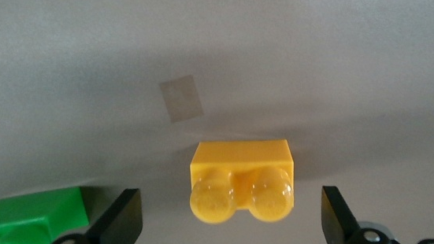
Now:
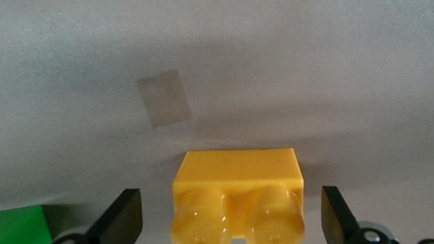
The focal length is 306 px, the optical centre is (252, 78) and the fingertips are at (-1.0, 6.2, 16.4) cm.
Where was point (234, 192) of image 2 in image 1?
[238, 171]
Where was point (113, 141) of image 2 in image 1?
[139, 133]
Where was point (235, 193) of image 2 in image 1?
[240, 172]
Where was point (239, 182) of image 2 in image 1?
[242, 164]
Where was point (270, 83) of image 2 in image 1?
[267, 86]
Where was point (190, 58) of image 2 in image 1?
[202, 66]
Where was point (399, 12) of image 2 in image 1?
[372, 28]
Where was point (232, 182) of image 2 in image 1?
[237, 164]
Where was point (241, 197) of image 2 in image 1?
[244, 175]
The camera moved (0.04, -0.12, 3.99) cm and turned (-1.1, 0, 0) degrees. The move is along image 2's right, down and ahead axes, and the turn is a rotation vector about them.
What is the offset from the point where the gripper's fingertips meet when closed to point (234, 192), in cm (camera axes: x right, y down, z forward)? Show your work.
Same point in image 1: (238, 171)
Lens distortion: small
Without the rotation = (238, 171) rotated by (1.1, 0, 0) degrees = (238, 165)
Shift in y = 165 - 192 = -27 px
Pixels from centre = 165 - 78 = 87 px
Depth = (focal length · move down - pixels from centre · move ahead) / shift = (306 · (-0.12) - 87 · 3.99) / (-27) = (-36.72 - 347.13) / (-27) = -383.85 / (-27) = 14.2 cm
Right of the camera = (x - centre x) · depth / focal length = (234 - 252) · 14.2 / 306 = -0.8 cm
Down from the camera = (y - centre y) · depth / focal length = (192 - 78) · 14.2 / 306 = 5.3 cm
Offset = (right, down, depth) - fingertips = (-0.8, 5.3, 14.2) - (-1.0, 6.2, 16.4) = (0.2, -0.9, -2.2) cm
Is that point where the fingertips would close? maybe
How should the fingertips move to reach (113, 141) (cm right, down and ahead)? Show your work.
Same point in image 1: (139, 133)
Lens distortion: small
Without the rotation = (139, 133) rotated by (1.1, 0, 0) degrees = (139, 127)
Shift in x = 139 - 113 = 26 px
Pixels from centre = 139 - 252 = -113 px
Depth = (focal length · move right - pixels from centre · move ahead) / shift = (306 · 0.04 - (-113) · 3.99) / 26 = (12.24 - (-450.87)) / 26 = 463.11 / 26 = 17.8 cm
Right of the camera = (x - centre x) · depth / focal length = (113 - 252) · 17.8 / 306 = -8.1 cm
Down from the camera = (y - centre y) · depth / focal length = (141 - 78) · 17.8 / 306 = 3.7 cm
Offset = (right, down, depth) - fingertips = (-8.1, 3.7, 17.8) - (-1.0, 6.2, 16.4) = (-7.1, -2.5, 1.4) cm
Is that point where the fingertips would close? no
